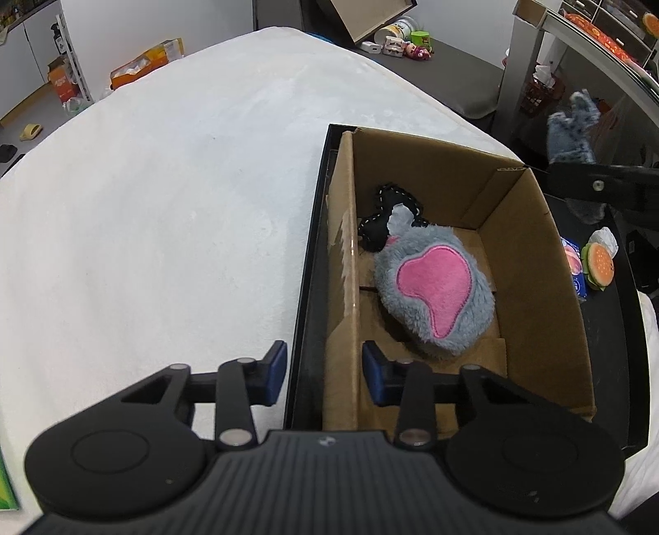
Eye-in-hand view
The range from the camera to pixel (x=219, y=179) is 11.5 inches.
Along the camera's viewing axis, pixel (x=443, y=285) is 6.7 inches out.
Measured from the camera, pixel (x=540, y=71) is 18.8 inches away.
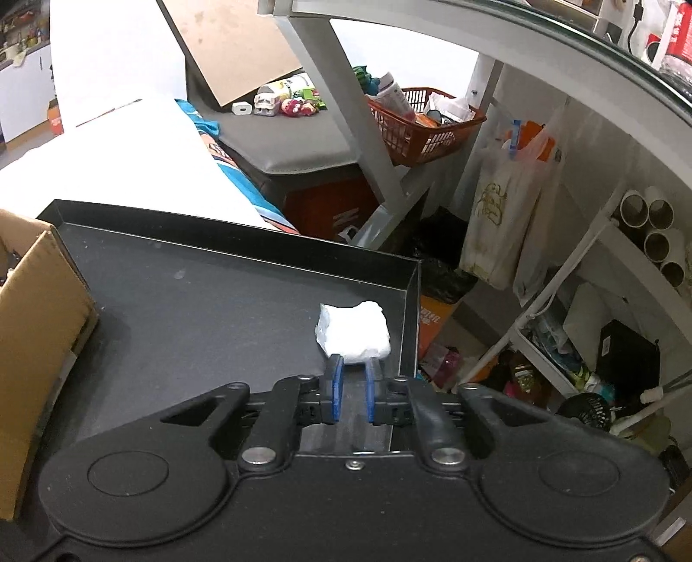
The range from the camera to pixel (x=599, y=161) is 16.6 inches.
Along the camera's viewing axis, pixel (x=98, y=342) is 7.4 inches out.
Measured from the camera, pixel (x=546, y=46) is 3.6 inches away.
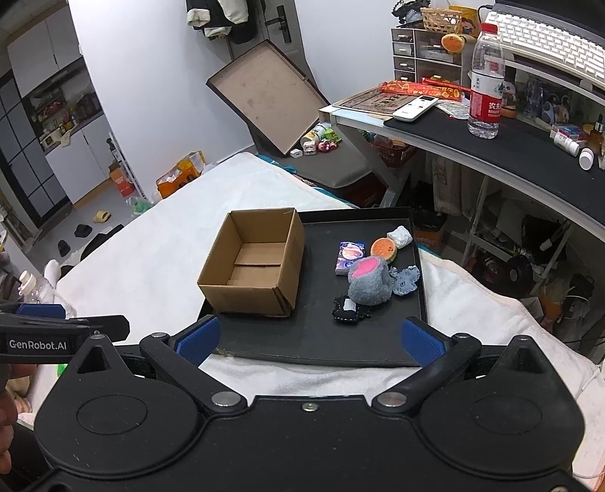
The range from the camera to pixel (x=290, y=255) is 20.1 inches.
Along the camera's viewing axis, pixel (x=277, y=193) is 31.1 inches out.
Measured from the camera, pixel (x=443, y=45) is 20.0 inches away.
